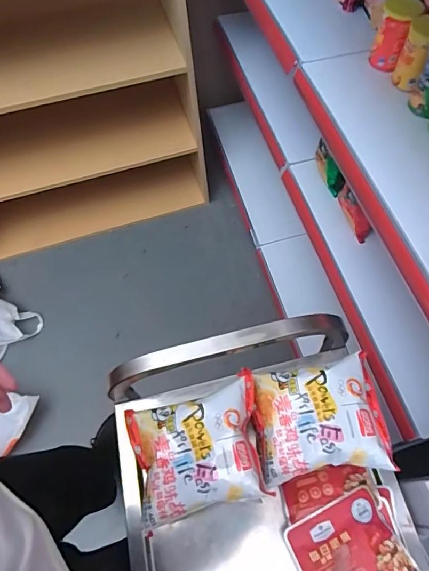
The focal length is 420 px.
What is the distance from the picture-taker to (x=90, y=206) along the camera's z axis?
1626 millimetres

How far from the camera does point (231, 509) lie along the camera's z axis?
1.379 meters

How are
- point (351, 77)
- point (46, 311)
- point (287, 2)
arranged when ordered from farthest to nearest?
point (46, 311)
point (287, 2)
point (351, 77)

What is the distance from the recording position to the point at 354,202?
913mm

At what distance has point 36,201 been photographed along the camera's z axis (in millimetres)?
1525

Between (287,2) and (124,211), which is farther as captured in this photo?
(124,211)

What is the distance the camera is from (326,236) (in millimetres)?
1099

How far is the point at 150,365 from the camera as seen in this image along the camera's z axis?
1.983 feet

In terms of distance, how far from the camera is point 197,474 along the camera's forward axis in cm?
53.8

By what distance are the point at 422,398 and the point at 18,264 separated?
148.0 cm

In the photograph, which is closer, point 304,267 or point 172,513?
point 172,513

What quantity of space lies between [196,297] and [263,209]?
1.405 ft

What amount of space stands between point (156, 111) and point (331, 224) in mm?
641

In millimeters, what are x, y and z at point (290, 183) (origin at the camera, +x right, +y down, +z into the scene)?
(203, -275, 1099)

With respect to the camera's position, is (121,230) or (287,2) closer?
(287,2)

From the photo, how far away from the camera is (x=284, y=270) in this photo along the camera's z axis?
143.4 centimetres

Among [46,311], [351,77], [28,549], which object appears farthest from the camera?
[46,311]

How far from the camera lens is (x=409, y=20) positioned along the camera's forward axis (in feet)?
2.219

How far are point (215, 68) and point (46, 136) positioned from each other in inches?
30.34

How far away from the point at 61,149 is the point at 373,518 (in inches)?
48.36

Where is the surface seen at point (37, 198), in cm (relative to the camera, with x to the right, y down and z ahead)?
(-63.4, -31.7, 152.2)

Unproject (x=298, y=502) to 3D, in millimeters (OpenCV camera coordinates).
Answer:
(117, 301, 607)

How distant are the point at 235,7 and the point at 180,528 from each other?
1.711 metres
